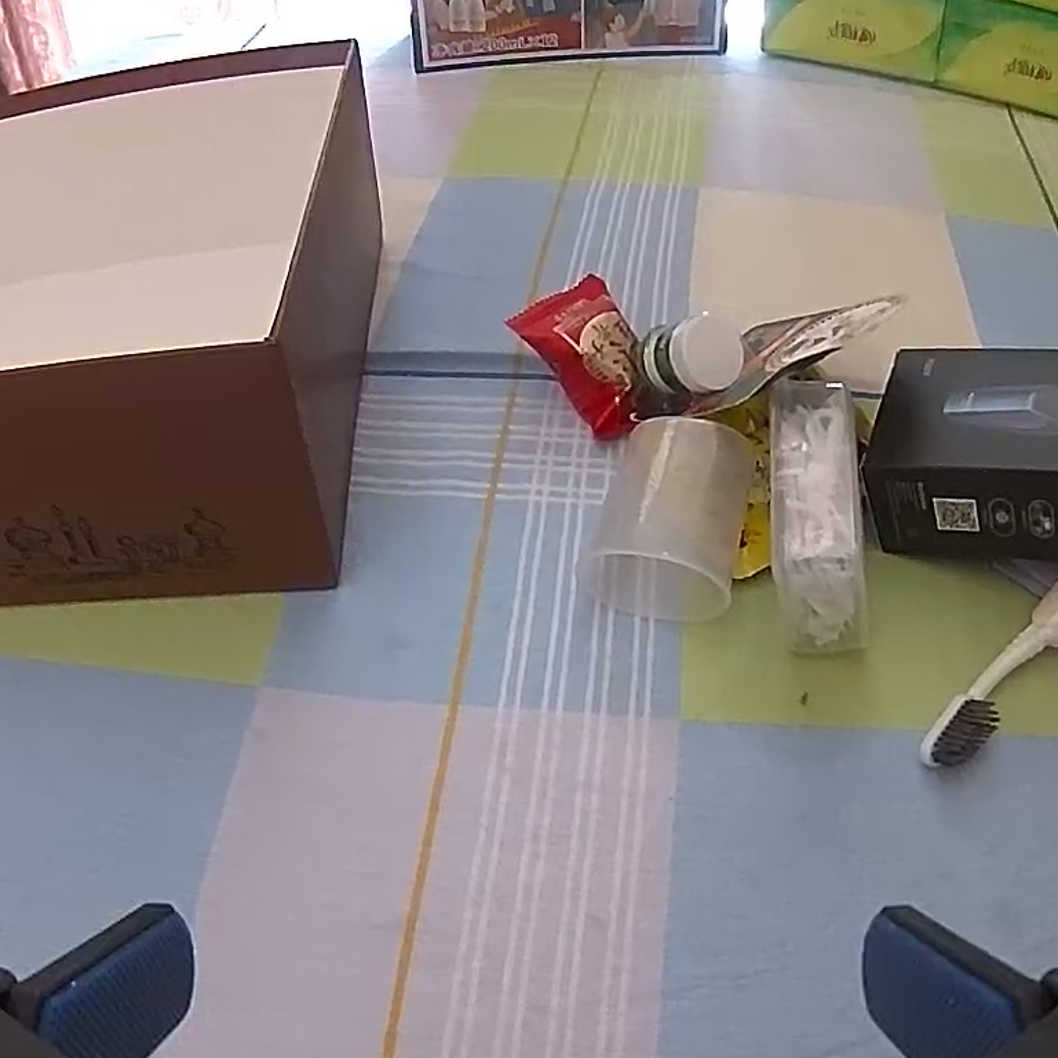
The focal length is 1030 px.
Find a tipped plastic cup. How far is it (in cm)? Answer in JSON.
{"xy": [668, 522], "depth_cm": 35.7}
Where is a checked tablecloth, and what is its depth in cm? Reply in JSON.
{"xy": [411, 889], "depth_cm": 30.5}
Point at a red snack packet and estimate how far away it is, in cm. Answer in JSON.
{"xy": [583, 351], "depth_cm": 40.6}
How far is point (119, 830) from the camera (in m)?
0.317
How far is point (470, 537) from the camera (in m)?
0.386
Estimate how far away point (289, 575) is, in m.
0.364
